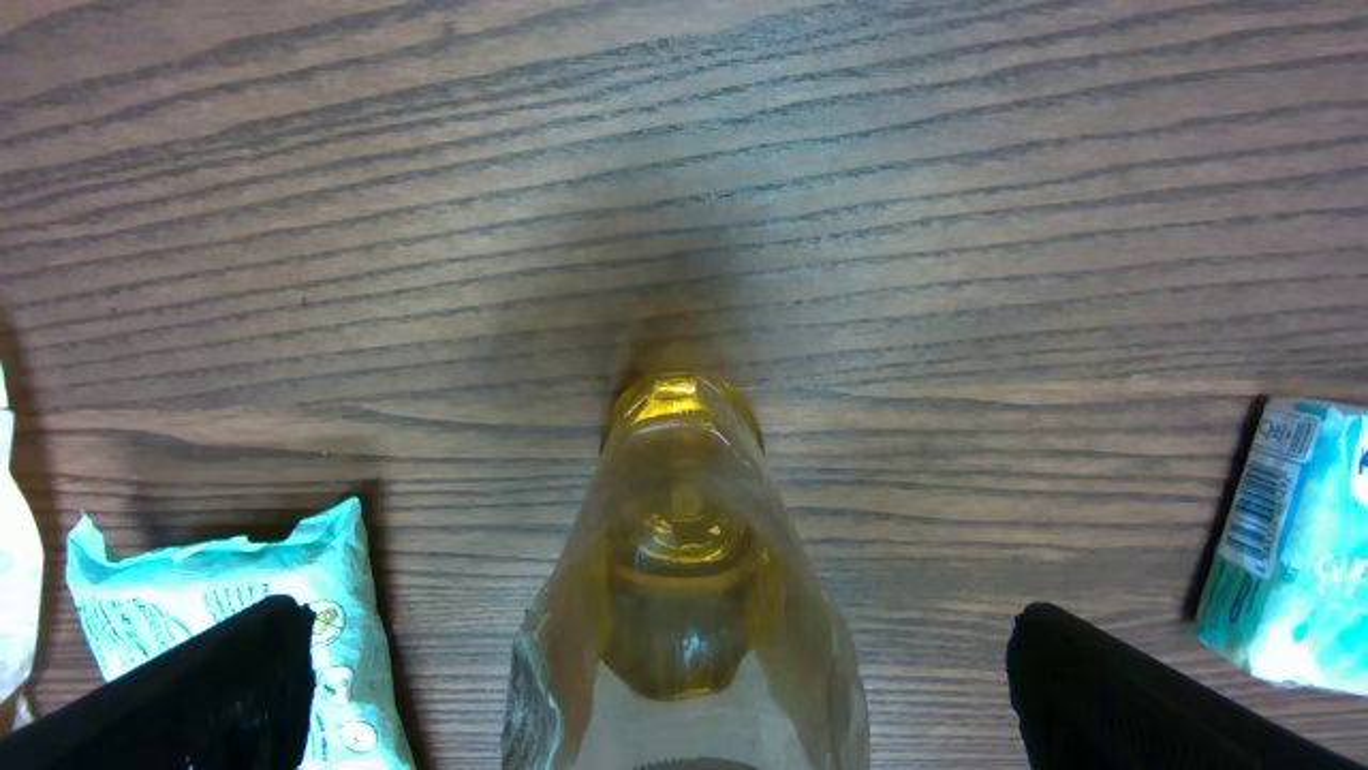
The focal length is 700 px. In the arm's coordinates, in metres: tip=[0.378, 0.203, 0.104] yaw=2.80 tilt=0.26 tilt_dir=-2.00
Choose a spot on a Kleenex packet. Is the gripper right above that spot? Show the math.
Kleenex packet: at (1285, 597)
Going straight down, the gripper lands at: (671, 437)
Gap right in the picture ≈ 0.163 m
Gap up in the picture ≈ -0.037 m
Picture right, in the arm's axes = (cos(yaw), sin(yaw)) = (cos(2.80), sin(2.80)) = (-0.942, 0.335)
Picture up, in the arm's axes = (-sin(yaw), cos(yaw)) = (-0.335, -0.942)
Move = gap right × picture right + gap up × picture up = 0.163 × (-0.942, 0.335) + (-0.037) × (-0.335, -0.942) = (-0.141, 0.089) m
Target = tip + move = (0.378, 0.203) + (-0.141, 0.089) = (0.237, 0.292) m
Distance to move = √((-0.141)² + 0.089²) = 0.167 m
Lined up (within 0.02 m)? 0.167 ≥ 0.02, so no
